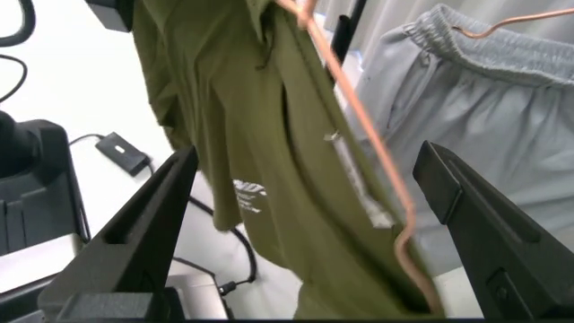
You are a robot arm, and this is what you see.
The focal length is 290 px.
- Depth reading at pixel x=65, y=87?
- 52.0 inches.
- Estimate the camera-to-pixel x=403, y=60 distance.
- 13.8 inches.
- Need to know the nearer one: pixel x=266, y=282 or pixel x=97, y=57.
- Pixel x=266, y=282.
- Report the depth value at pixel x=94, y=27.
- 60.2 inches.
